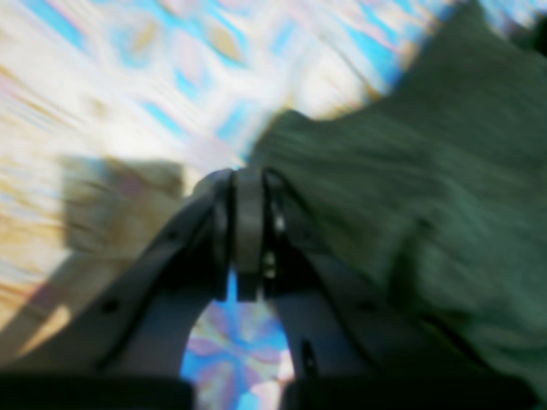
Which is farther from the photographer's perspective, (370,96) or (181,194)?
(370,96)

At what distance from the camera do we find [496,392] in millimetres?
42

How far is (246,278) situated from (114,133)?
0.069 m

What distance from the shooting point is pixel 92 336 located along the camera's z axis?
0.175ft

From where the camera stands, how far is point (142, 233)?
0.362 feet

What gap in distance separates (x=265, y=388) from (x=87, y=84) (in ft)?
0.450

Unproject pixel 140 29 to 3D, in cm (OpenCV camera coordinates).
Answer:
(-4.8, -6.3, 10.8)

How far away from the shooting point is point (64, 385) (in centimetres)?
3.6

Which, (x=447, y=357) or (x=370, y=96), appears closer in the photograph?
(x=447, y=357)

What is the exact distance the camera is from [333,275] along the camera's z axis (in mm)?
74

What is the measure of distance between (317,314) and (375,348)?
0.062 ft

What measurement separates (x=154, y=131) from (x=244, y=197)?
0.045 meters

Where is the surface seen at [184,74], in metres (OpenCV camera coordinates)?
(-0.034, -0.050, 0.115)

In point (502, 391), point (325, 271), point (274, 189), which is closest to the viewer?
point (502, 391)

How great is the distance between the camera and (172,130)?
114mm

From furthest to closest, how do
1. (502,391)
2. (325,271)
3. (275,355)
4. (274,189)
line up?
(275,355) → (274,189) → (325,271) → (502,391)

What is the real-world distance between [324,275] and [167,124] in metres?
0.080

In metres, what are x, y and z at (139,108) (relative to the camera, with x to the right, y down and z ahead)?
(-0.049, -0.035, 0.108)

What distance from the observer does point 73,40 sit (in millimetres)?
99

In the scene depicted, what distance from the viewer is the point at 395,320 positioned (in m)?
0.063

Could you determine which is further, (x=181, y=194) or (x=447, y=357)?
(x=181, y=194)

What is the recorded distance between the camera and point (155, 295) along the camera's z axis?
6.5 centimetres

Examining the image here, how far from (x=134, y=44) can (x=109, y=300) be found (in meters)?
0.091
